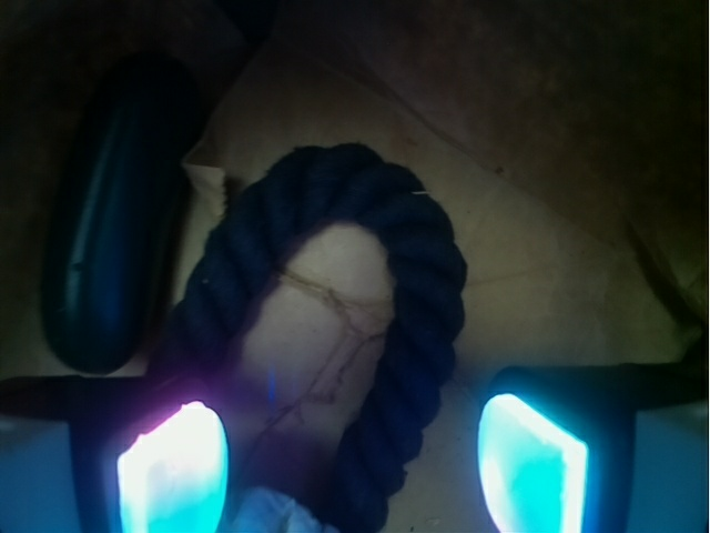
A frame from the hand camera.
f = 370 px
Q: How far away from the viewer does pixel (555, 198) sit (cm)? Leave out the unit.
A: 10.7
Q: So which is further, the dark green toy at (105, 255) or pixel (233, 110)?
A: pixel (233, 110)
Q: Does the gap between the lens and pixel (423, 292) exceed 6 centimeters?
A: yes
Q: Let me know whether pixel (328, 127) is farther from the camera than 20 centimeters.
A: no
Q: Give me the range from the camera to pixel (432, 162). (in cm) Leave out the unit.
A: 11.0
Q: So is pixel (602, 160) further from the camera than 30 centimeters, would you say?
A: no
